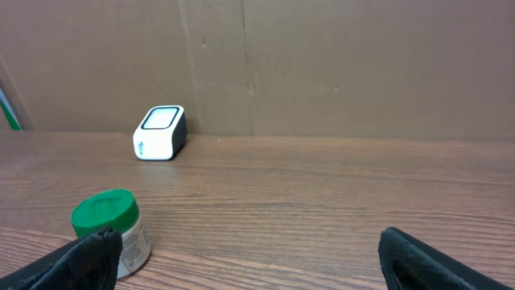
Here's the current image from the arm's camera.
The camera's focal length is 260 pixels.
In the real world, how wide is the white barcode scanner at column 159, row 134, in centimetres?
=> around 11.1 cm
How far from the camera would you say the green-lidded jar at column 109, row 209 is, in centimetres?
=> around 28.7 cm
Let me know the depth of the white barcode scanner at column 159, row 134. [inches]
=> around 21.6 in
